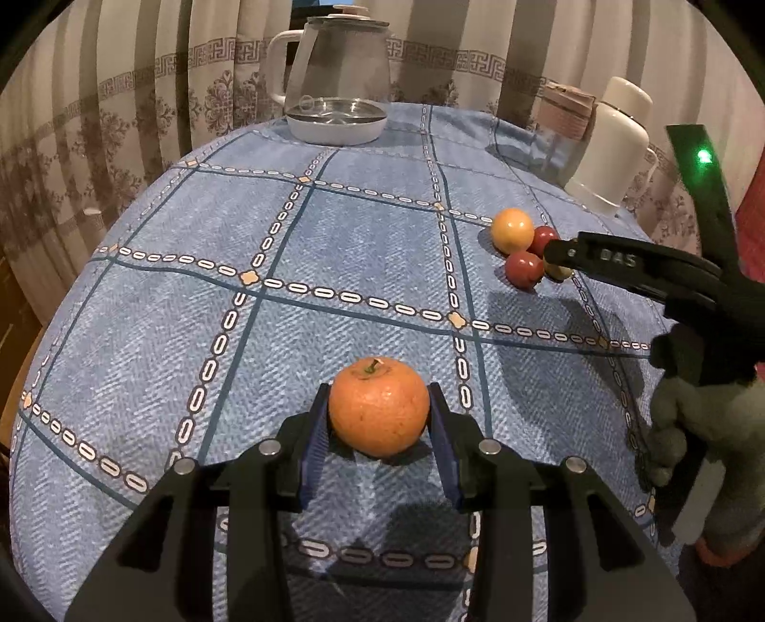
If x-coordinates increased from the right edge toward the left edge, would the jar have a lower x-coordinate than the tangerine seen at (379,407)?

Yes.

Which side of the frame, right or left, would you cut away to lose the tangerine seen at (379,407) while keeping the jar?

Left.

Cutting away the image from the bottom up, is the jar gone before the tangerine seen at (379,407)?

No.

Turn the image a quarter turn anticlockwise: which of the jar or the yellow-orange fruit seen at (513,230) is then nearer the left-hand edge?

The jar.

